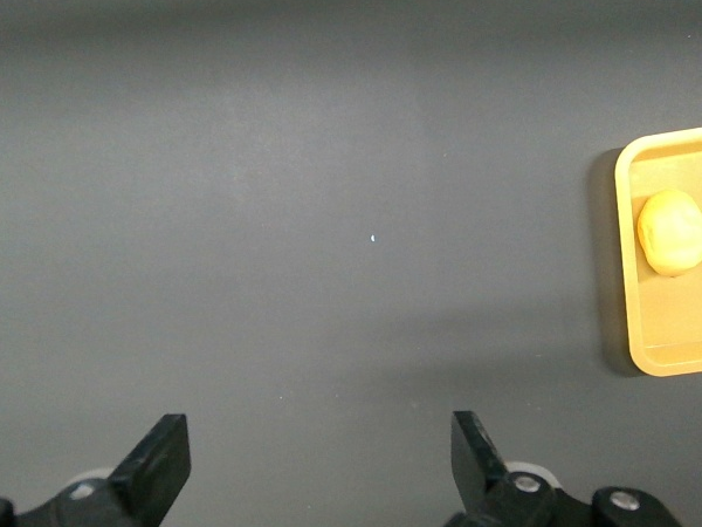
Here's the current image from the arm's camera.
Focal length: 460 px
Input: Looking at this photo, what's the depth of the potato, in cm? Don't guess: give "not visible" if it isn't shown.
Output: 46.7 cm
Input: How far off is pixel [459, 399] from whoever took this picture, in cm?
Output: 53.5 cm
